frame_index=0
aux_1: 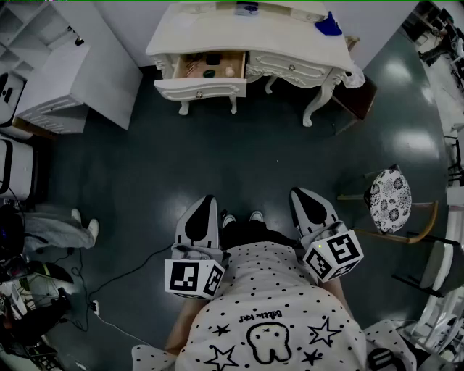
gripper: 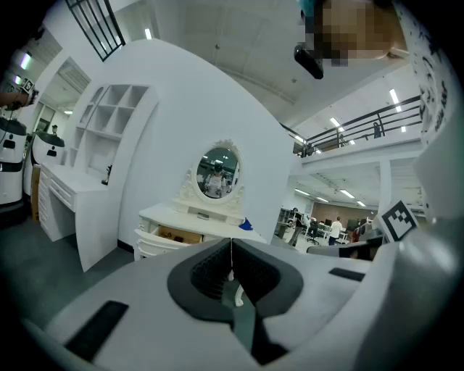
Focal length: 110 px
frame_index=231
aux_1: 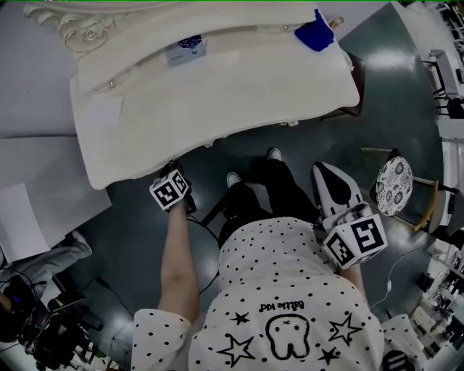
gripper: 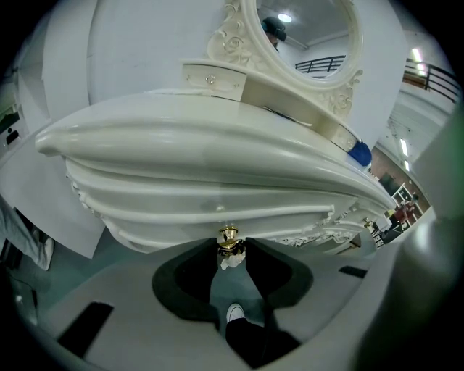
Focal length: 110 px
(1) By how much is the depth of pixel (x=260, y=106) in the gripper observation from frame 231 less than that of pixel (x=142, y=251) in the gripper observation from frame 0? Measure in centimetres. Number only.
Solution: 8.4
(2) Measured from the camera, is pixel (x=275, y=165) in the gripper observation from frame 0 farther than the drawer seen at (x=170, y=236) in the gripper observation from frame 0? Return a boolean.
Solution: true
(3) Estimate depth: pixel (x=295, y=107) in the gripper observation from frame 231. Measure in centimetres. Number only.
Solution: 30.6
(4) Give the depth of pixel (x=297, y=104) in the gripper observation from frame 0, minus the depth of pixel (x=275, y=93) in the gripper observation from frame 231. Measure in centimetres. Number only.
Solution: 387.0
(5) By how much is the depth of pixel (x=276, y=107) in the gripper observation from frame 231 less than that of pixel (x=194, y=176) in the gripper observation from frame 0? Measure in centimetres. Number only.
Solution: 73.5
